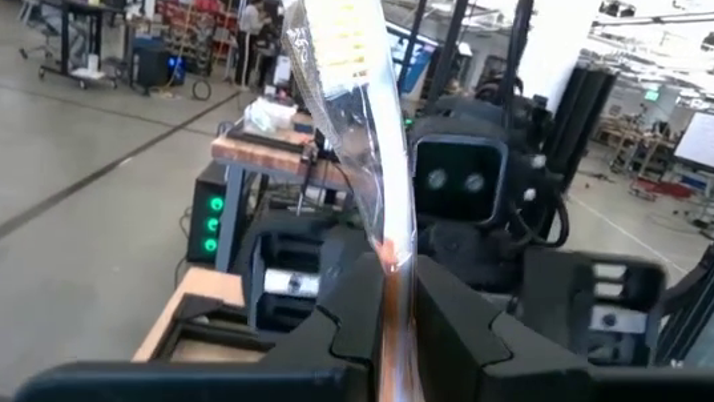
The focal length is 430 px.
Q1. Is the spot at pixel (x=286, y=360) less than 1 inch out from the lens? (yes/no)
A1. No.

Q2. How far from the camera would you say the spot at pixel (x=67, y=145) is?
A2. 3469 millimeters.

